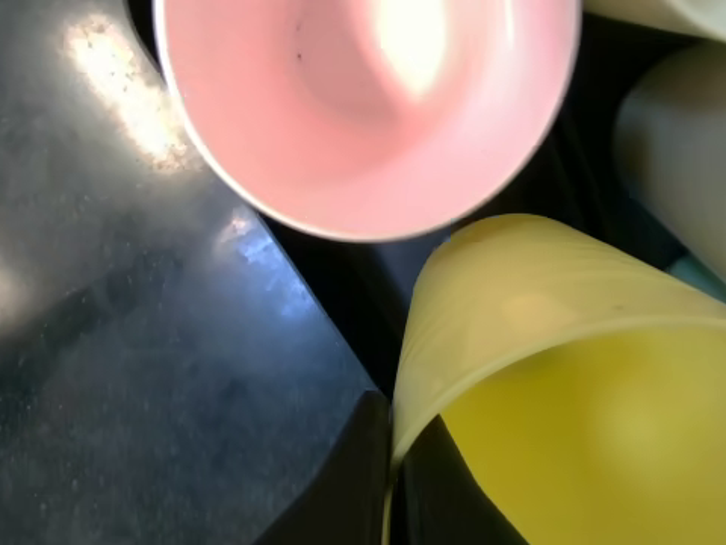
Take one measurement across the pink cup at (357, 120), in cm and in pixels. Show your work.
Actual size: about 7.1 cm
Endpoints: (185, 120), (552, 120)
Size in the image = 552 - 185 = 367 px
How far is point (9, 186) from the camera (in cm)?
18.0
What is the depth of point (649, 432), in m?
0.126
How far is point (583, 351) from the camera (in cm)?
14.5
